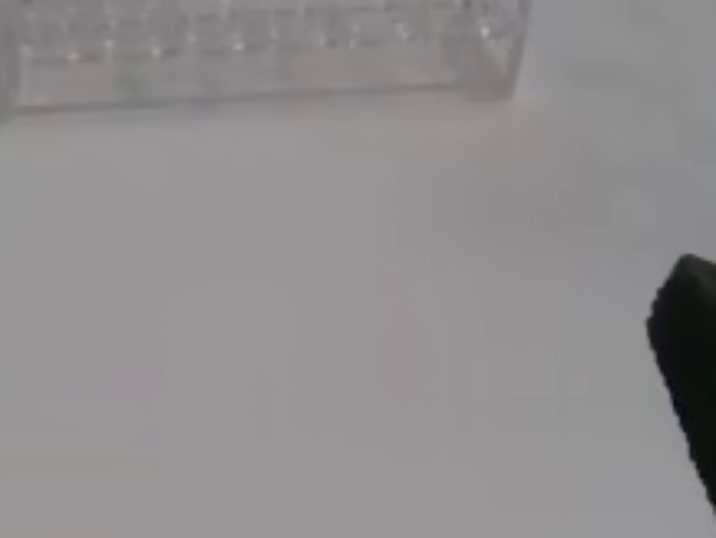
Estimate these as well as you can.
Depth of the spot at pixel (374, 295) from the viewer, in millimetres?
388 millimetres
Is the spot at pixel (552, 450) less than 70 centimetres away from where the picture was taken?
Yes
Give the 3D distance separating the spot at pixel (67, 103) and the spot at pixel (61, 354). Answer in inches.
6.6 inches
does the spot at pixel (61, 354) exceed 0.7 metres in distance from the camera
No
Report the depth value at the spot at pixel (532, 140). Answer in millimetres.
479 millimetres
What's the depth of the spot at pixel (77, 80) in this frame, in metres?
0.472 metres
